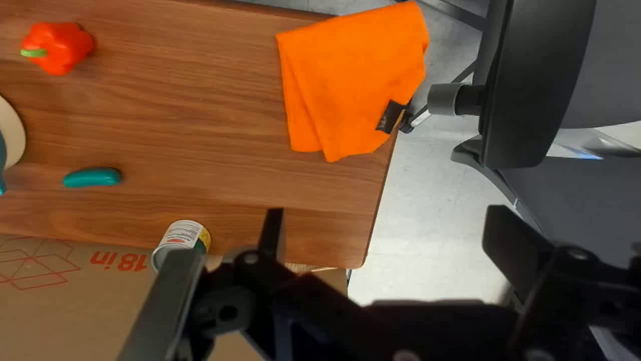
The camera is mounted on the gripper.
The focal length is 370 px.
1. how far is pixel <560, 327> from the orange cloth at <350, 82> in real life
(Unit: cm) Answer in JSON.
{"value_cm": 37.4}
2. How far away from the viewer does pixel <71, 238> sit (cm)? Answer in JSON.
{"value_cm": 53.4}
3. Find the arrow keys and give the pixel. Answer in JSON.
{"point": null}
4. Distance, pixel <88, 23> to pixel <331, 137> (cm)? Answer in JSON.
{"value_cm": 29.2}
